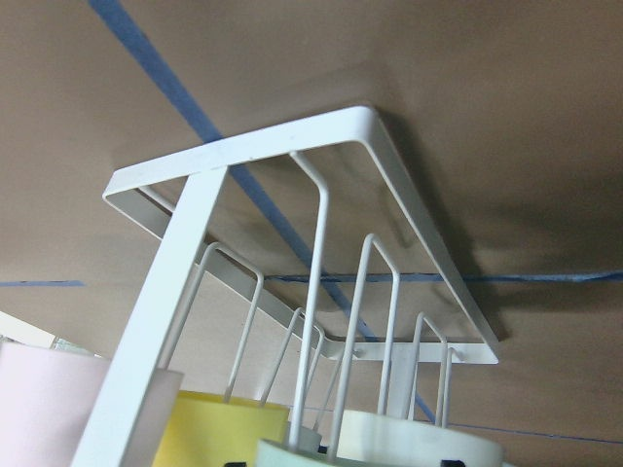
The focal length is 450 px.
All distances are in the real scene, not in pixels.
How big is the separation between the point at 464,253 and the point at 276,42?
0.440 feet

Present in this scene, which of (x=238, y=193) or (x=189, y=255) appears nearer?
(x=189, y=255)

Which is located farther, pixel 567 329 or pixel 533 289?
pixel 567 329

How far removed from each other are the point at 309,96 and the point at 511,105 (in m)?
0.06

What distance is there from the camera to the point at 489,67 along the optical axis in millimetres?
129

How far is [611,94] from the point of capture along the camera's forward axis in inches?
5.07

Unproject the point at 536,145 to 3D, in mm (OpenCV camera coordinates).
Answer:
(75, -30, 150)

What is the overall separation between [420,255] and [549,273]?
6.1 centimetres

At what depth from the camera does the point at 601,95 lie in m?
0.13

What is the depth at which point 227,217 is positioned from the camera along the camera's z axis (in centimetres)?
22.8

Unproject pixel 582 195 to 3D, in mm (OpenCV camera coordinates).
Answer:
(100, -15, 167)

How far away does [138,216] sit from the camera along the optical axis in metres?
0.22

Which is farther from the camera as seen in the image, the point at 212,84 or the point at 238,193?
the point at 238,193

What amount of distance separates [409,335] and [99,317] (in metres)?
0.29

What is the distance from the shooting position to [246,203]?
0.21m

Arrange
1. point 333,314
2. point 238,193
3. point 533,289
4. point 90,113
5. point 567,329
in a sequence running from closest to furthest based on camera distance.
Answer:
1. point 90,113
2. point 238,193
3. point 533,289
4. point 567,329
5. point 333,314

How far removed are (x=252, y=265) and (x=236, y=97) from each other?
11.3 centimetres

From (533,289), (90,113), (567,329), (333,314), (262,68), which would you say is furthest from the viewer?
(333,314)

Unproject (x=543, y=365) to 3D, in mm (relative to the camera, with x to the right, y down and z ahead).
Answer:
(169, 94, 330)

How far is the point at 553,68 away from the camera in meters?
0.12

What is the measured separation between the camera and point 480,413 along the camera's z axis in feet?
1.61

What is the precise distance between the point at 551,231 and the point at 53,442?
0.681 feet

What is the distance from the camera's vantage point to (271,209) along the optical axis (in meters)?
0.21
